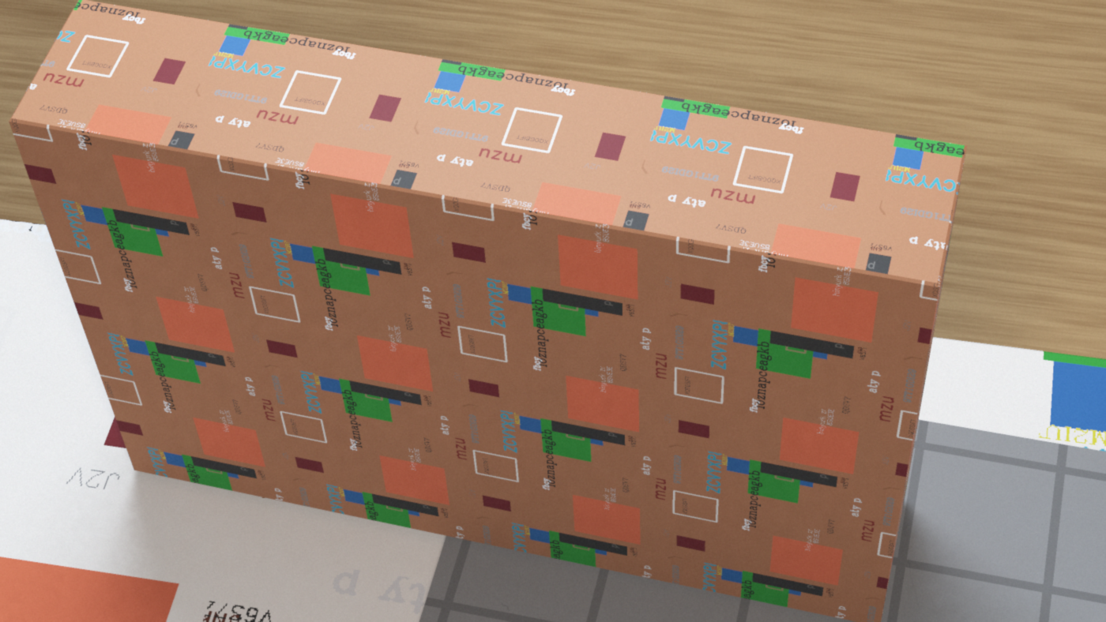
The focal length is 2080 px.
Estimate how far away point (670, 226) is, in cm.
60.4
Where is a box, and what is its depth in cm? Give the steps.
Position in the image: (498, 299)
Edges: (48, 231), (924, 385)
Size in pixels = sqrt((924 - 48)^2 + (385 - 231)^2) = 889 px
True size ≈ 28.7 cm
Distance = focal length * true size / size in pixels = 2080 * 28.7 / 889 = 67.1 cm
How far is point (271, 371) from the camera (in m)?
0.714
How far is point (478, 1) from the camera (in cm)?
192.9
